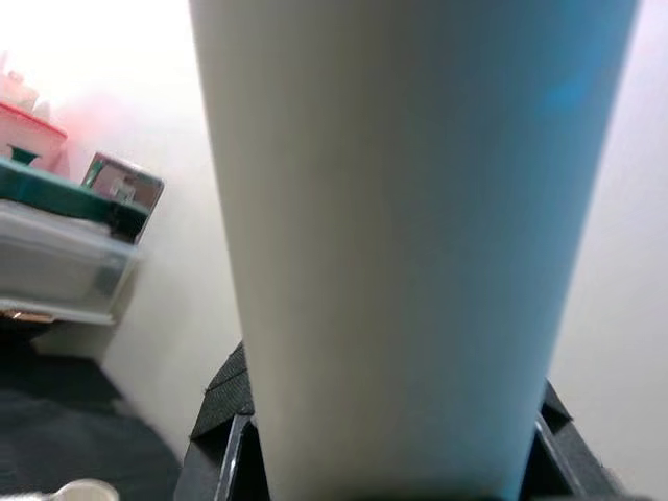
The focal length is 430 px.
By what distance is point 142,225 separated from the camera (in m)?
0.81

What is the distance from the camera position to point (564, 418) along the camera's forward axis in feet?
0.22

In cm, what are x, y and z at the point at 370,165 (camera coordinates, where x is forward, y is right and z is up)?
(3.8, 0.3, 0.8)

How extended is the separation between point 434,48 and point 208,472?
0.06m

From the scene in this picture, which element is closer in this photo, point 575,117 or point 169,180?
point 575,117

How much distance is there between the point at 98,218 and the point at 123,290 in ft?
0.46

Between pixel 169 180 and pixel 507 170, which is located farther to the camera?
pixel 169 180

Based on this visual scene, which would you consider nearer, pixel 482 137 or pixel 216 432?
pixel 482 137

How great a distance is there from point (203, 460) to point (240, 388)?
0.01 meters

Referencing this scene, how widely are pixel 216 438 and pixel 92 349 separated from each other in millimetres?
879

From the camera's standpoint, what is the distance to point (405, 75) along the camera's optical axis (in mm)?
35

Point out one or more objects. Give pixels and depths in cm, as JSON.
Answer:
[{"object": "leg", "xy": [406, 229], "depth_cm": 4.0}]

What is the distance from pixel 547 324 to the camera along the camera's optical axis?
0.05 meters

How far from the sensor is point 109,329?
80.3 cm

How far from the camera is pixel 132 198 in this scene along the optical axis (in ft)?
2.64

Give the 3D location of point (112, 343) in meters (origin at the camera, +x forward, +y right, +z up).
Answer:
(0.792, -0.415, -0.173)

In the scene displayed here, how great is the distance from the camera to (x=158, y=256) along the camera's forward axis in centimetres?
79.3

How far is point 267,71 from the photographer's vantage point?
1.52 inches
